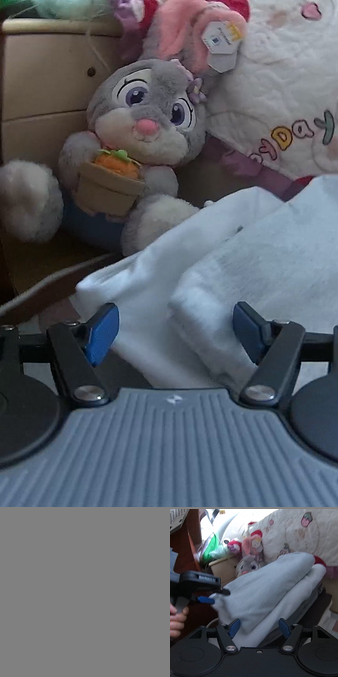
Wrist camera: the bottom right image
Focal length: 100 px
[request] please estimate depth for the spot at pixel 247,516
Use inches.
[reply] ~36.4 inches
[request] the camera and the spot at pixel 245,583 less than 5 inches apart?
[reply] No
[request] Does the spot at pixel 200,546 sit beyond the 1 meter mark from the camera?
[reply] No
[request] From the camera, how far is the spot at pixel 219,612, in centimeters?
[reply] ~22.9 centimeters
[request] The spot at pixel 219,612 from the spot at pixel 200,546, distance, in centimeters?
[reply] ~70.6 centimeters
